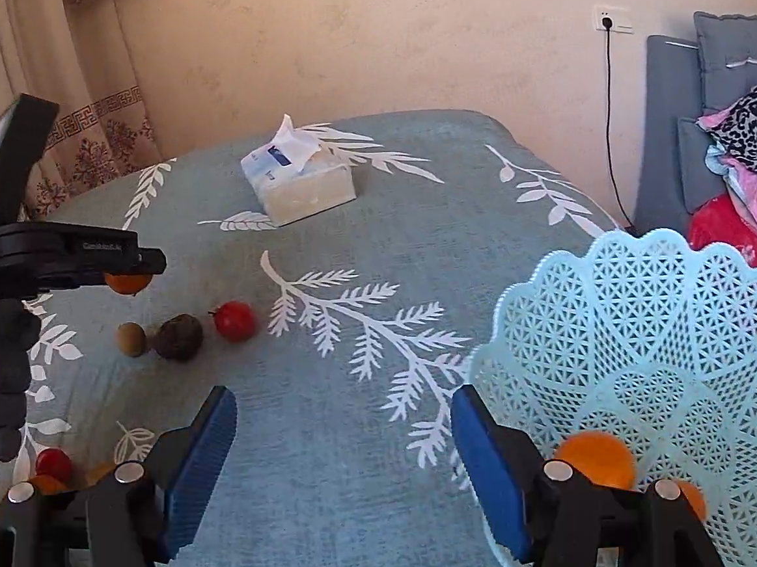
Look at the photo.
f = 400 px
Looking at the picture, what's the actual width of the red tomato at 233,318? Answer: 3 centimetres
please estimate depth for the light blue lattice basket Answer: 18 centimetres
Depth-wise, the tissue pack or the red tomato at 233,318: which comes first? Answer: the red tomato
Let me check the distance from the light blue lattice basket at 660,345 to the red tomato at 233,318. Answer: 28 centimetres
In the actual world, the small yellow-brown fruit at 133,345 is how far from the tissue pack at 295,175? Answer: 22 centimetres
